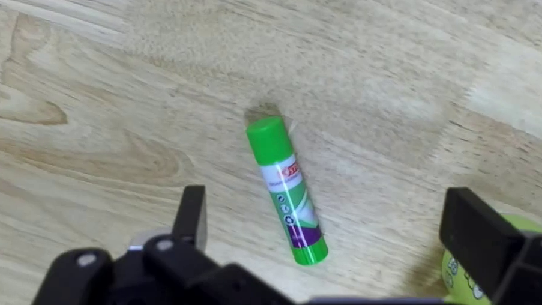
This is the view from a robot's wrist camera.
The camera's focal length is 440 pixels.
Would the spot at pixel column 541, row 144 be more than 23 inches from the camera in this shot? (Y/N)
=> N.
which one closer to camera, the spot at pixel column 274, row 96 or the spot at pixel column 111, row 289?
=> spot at pixel column 111, row 289
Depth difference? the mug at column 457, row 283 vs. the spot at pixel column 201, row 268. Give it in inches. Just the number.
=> 8.5
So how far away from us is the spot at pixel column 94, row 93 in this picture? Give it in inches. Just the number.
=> 11.6
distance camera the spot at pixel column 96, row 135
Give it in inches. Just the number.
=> 12.0
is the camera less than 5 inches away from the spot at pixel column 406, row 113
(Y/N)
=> N.
